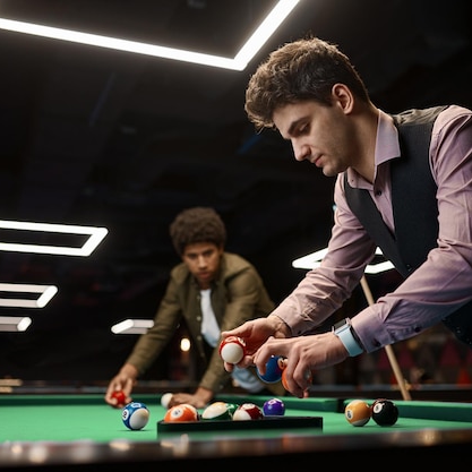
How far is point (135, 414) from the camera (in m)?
1.66
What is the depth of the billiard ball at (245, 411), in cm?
162.2
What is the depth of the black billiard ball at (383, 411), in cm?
163.3
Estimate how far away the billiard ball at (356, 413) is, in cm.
164.8
